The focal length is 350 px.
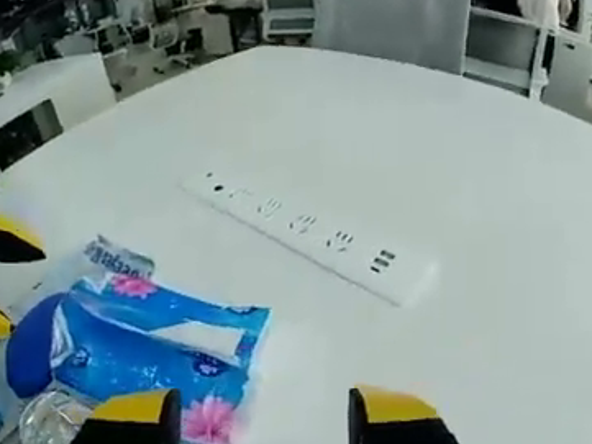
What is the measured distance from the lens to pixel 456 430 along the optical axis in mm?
180

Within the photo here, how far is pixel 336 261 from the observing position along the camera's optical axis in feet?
0.984

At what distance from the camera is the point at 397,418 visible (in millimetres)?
89

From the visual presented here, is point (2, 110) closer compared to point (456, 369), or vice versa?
point (456, 369)

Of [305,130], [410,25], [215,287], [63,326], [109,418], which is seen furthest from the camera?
[410,25]

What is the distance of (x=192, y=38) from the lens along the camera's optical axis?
13.291 ft

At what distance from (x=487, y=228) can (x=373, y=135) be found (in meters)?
0.218

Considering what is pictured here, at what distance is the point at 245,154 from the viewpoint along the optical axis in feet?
1.489

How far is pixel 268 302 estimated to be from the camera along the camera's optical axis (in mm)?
270

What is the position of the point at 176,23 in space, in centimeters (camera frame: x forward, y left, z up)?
(395.8, 153.8, 272.5)

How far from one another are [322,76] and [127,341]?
65.4cm

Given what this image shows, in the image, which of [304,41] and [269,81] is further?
[304,41]

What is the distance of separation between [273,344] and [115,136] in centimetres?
51.4

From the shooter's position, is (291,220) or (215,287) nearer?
(215,287)

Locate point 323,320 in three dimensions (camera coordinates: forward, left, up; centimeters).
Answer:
(25.6, -2.2, -7.4)

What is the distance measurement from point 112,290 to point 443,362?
239mm

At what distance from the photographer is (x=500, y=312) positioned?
245mm

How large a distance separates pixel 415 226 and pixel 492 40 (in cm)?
149.3

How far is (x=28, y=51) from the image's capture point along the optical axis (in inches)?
137.55

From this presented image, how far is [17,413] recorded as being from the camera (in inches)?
6.73

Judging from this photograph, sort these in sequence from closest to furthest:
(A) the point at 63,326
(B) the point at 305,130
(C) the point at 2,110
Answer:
(A) the point at 63,326 < (B) the point at 305,130 < (C) the point at 2,110

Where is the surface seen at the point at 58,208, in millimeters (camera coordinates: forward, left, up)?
(404, 330, 22)

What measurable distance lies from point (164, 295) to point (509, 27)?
168.8 cm
